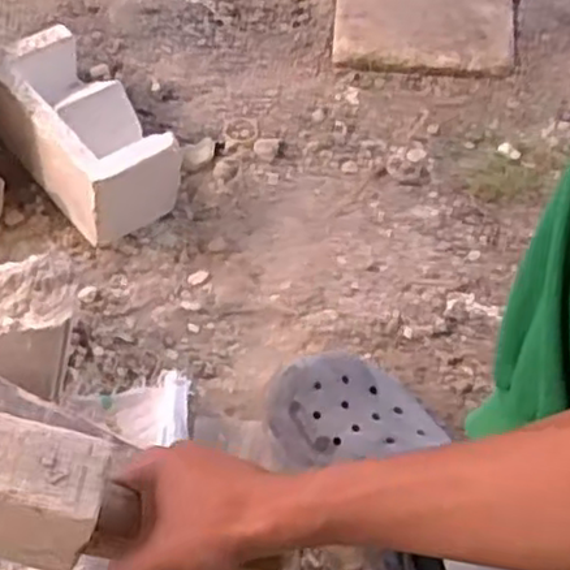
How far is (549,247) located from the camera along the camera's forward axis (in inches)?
19.15

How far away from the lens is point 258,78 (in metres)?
0.96

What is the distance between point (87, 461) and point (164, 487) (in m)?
0.05

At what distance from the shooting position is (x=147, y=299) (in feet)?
2.63

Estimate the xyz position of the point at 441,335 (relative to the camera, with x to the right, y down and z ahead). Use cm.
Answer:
(14.2, 4.5, 79.2)

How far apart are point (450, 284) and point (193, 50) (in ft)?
1.34

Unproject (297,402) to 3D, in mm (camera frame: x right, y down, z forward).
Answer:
(9, 92, 678)

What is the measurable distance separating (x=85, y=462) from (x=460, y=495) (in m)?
0.19

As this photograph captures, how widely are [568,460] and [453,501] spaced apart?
5.8cm

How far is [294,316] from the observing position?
801 mm

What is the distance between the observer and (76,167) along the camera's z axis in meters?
0.76

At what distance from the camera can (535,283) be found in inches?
19.75

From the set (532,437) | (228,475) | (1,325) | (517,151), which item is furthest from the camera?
(517,151)

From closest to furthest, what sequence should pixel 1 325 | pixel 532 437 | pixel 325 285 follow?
pixel 532 437, pixel 1 325, pixel 325 285

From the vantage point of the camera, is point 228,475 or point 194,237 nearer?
point 228,475

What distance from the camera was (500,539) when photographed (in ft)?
1.34

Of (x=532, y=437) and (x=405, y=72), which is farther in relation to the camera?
(x=405, y=72)

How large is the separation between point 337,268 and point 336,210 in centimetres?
7.0

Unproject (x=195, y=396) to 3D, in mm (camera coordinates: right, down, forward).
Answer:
(-78, 97, 747)

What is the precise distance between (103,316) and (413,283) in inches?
11.56

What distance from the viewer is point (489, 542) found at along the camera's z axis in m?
0.41

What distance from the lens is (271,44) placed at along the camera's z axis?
99.9cm

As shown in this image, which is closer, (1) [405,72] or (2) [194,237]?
(2) [194,237]
